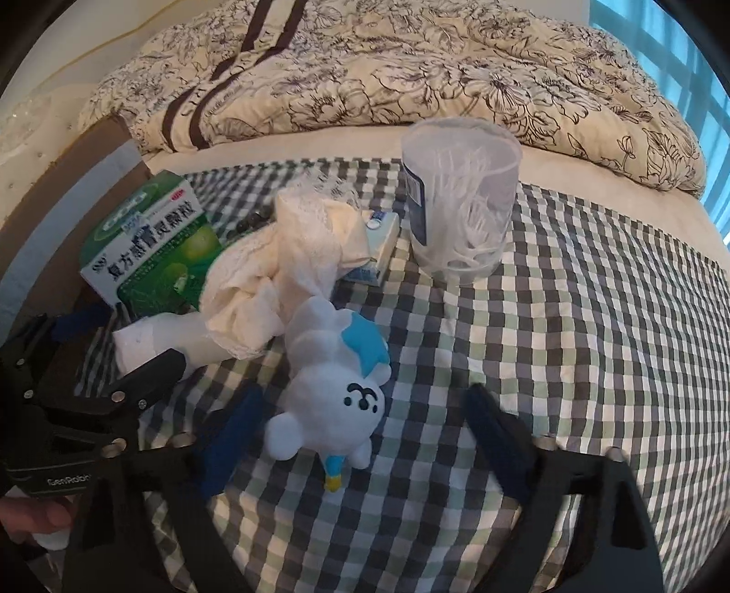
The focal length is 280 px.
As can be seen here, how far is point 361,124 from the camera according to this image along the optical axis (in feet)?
1.052

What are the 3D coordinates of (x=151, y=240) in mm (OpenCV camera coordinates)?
(-131, -40, 133)

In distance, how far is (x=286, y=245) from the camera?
12.2 centimetres

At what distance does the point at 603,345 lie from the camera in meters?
0.127

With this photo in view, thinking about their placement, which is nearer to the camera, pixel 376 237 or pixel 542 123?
pixel 376 237

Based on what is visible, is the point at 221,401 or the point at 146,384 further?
the point at 221,401

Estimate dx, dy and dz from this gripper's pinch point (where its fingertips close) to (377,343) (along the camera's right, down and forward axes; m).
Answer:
(0.004, -0.020, -0.009)

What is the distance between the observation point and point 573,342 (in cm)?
13.0

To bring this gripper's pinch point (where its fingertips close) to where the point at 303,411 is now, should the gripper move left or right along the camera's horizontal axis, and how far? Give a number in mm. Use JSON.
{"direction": "left", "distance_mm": 24}

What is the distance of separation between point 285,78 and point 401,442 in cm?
48.6

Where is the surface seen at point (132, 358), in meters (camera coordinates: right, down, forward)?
(-0.133, 0.030, 0.119)

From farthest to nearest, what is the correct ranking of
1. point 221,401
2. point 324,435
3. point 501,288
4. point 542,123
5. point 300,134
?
point 300,134
point 542,123
point 501,288
point 221,401
point 324,435

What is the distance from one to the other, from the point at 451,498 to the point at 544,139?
0.377 metres

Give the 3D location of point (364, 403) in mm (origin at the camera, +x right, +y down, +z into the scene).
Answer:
(0, 38, 105)

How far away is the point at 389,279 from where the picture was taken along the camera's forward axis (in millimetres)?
175

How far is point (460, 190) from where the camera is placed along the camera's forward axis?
11.3 cm

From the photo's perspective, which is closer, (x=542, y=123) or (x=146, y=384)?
(x=146, y=384)

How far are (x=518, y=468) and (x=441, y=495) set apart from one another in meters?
0.061

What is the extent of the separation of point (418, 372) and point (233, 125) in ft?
1.405

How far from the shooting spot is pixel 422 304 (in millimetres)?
163

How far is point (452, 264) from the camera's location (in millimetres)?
157

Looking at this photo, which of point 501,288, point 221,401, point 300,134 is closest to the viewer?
point 221,401

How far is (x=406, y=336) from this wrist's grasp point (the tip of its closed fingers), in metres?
0.039

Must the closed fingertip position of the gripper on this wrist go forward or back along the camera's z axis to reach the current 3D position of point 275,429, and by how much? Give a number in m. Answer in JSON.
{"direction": "back", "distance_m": 0.036}

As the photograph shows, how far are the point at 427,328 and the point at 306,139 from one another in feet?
0.978

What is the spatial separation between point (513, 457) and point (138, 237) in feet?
0.678

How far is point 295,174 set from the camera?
25.0 centimetres
